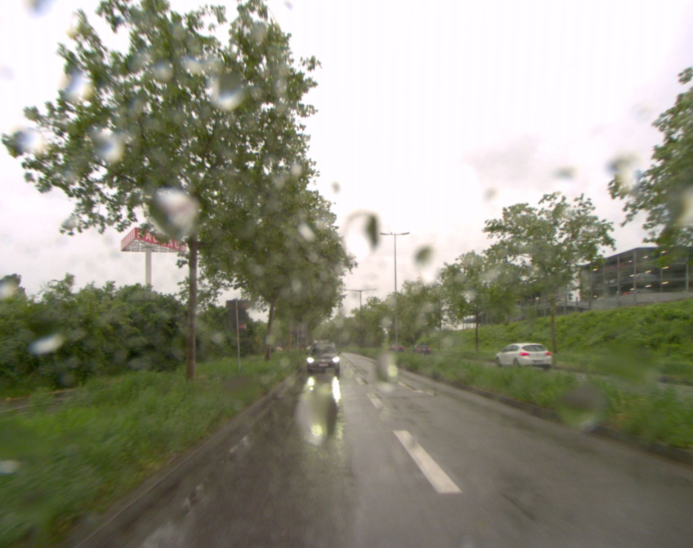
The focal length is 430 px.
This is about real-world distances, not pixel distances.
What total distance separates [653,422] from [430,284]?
52513 mm

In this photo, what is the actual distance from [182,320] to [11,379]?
47.8ft

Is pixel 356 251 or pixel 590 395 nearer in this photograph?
pixel 590 395

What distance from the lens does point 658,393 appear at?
720 centimetres

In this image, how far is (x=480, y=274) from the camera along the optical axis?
43.7 m

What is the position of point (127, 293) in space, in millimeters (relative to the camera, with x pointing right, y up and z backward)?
(-12771, -1159, -24833)

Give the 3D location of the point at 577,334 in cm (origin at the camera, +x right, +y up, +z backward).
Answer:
(2630, -709, -4993)

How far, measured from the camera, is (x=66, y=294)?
50.5 feet

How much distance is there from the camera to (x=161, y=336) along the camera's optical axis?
24807mm

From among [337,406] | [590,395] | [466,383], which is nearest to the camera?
[590,395]

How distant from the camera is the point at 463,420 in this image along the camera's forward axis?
8.72m

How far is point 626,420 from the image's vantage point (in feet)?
21.9

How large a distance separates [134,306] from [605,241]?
2790 cm

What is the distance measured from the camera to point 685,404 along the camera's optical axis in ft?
21.9

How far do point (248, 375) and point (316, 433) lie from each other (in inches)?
281

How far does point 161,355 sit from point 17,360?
10.1 metres

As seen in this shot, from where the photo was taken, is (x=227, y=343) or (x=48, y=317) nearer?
(x=48, y=317)

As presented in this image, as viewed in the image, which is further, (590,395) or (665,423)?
(590,395)

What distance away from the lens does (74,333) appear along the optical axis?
593 inches

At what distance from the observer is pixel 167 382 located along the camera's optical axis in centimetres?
1366

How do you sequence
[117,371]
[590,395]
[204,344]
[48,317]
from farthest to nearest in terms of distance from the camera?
[204,344] > [117,371] > [48,317] > [590,395]

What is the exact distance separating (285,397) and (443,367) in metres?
8.42

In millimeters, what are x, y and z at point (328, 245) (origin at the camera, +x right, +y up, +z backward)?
(-1150, 1600, -26820)
